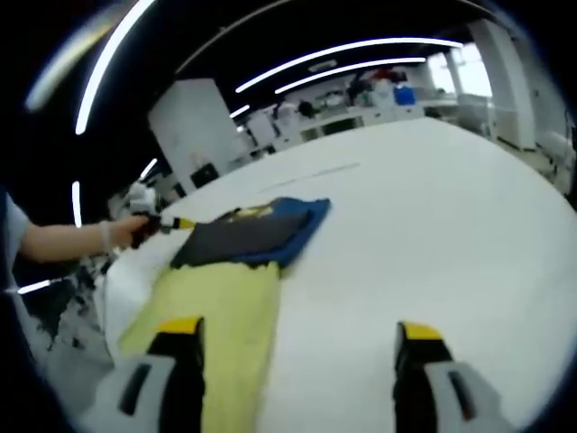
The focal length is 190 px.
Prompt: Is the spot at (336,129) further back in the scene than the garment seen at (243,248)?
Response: yes

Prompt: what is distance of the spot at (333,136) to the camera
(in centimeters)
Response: 87.3 cm

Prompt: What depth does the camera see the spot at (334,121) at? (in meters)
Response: 2.125 m

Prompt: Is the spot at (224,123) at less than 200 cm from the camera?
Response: no

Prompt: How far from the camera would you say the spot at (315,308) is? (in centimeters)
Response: 16.4 cm

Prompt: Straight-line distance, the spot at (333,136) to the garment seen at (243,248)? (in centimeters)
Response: 83.6 cm

